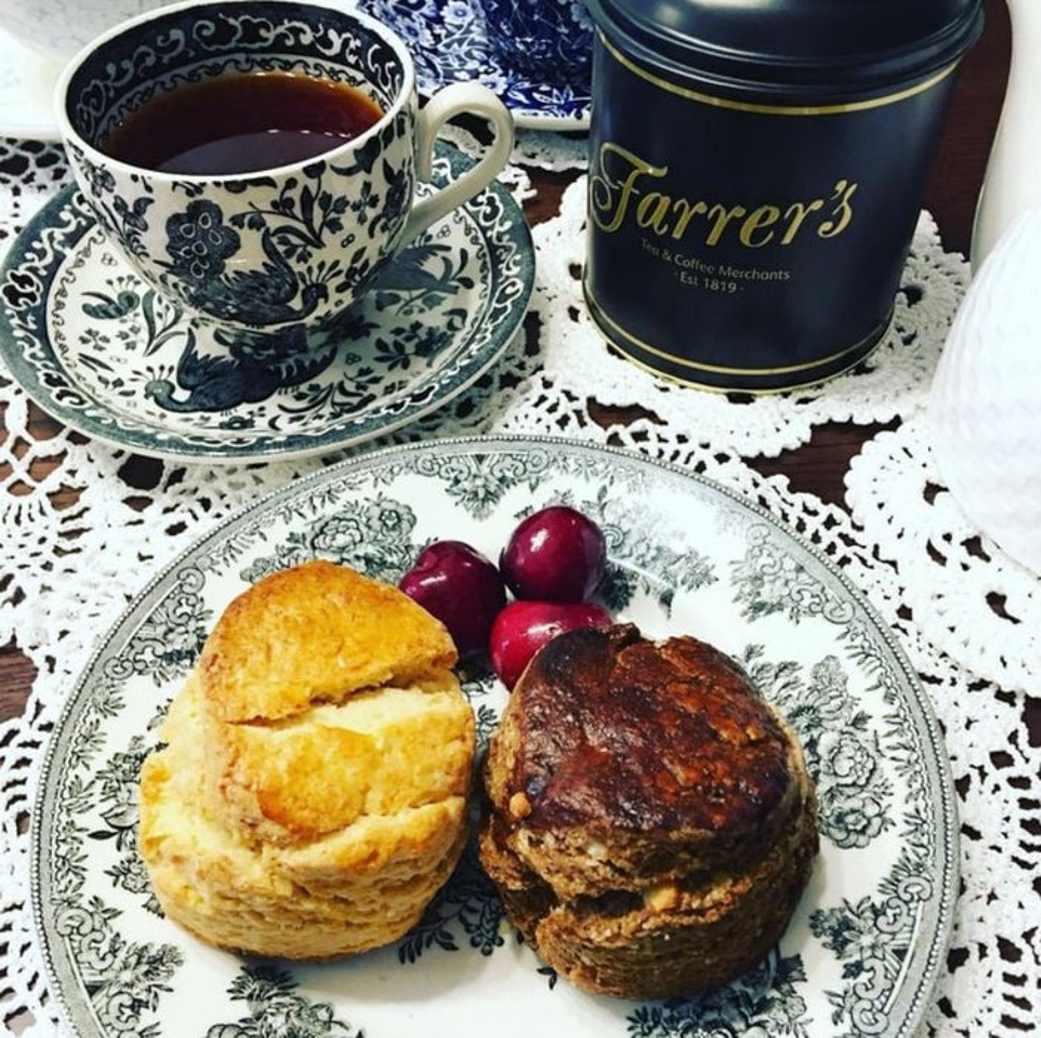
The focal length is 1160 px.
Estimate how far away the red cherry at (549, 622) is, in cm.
25.4
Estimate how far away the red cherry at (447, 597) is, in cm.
25.9
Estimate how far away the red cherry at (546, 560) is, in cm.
26.1
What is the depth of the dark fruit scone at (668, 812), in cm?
20.1
